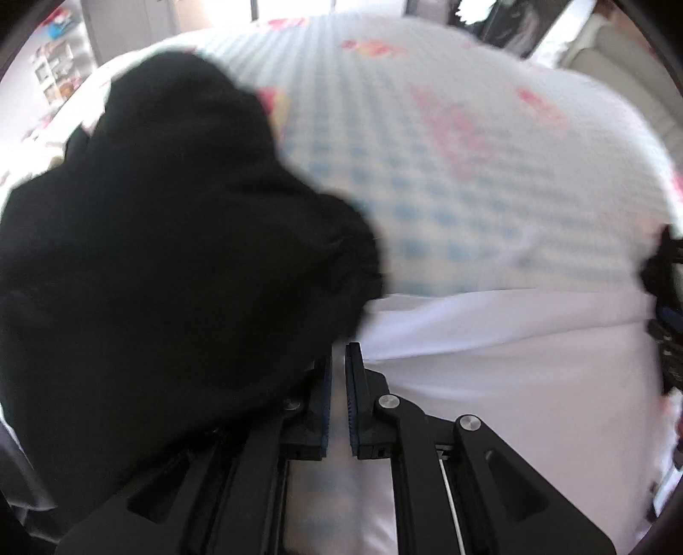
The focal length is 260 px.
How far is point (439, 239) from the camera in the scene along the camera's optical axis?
0.505ft

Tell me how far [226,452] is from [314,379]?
0.132 ft

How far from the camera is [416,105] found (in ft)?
0.771

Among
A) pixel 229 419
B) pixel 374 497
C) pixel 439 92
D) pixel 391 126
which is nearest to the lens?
pixel 229 419

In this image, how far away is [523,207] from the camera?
17.5 cm

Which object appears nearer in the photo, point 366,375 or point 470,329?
point 366,375

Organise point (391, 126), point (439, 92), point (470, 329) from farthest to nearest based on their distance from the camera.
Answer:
point (439, 92) > point (391, 126) > point (470, 329)

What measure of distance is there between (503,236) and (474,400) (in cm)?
11.8

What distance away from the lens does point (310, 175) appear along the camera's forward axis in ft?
0.577

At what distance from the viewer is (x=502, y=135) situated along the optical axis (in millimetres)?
225

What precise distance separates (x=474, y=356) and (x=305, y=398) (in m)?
0.086

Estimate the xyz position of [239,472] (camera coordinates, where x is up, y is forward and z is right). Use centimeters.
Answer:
(-4.4, 4.7, -2.2)

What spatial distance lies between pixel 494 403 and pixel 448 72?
0.478 m

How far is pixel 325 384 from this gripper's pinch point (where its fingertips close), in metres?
0.044

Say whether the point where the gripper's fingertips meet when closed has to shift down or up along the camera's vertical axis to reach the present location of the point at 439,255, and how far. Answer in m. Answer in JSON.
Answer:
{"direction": "up", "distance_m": 0.052}

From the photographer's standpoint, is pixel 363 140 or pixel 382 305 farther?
pixel 363 140

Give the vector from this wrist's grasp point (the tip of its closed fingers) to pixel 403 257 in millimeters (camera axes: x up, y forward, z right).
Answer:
(50, 17, 40)

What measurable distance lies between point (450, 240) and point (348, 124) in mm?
144

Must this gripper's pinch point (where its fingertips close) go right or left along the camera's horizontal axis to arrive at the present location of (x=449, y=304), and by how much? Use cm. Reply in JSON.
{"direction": "right", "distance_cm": 6.0}

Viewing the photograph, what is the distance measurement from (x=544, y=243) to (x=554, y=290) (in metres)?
0.043

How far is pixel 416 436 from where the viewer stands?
0.197 ft

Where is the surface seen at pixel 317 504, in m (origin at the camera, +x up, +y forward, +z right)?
(-0.102, 0.089, -0.008)

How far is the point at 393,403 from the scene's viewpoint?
0.075 m

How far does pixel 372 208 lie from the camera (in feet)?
0.536

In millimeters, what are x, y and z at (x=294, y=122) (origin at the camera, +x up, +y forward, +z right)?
(149, 208, -36)

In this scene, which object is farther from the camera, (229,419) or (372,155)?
(372,155)

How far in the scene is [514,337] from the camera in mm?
116
